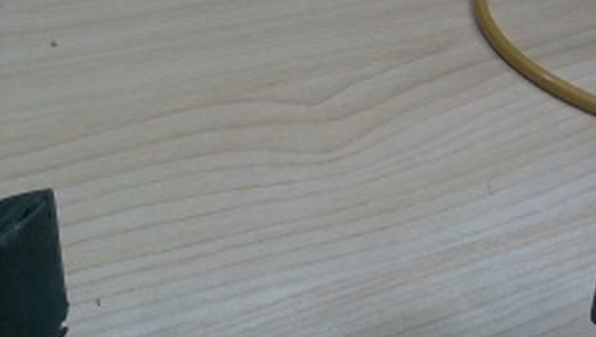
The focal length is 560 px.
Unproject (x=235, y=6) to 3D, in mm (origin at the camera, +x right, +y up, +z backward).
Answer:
(-28, 71, -249)

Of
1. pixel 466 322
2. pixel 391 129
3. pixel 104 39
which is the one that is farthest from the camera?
pixel 104 39

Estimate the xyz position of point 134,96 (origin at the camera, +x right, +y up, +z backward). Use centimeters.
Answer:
(-6.0, 2.6, -20.4)

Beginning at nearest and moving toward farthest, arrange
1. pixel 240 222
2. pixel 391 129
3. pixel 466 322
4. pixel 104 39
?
pixel 466 322 → pixel 240 222 → pixel 391 129 → pixel 104 39

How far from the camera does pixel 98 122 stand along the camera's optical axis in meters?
0.19

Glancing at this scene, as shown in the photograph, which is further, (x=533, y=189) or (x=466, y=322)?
(x=533, y=189)

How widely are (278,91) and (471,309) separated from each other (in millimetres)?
104

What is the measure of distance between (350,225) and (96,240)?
72mm

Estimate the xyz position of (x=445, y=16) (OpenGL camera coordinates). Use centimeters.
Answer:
(6.1, 6.3, -23.7)

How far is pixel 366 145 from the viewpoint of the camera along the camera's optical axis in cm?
18.1

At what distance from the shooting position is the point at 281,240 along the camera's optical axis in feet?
0.50

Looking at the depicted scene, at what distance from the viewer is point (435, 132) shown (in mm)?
185

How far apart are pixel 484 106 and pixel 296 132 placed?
6.5cm

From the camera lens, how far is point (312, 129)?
0.19 m

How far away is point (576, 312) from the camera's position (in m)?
0.14

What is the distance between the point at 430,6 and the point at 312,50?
0.197 feet

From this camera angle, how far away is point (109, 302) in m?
0.14

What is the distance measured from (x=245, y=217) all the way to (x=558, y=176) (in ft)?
0.31

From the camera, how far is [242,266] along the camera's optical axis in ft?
0.48

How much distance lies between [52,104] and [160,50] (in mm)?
48

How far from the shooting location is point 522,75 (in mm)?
206

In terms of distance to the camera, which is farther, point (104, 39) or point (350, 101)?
point (104, 39)

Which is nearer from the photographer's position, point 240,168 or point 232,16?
point 240,168
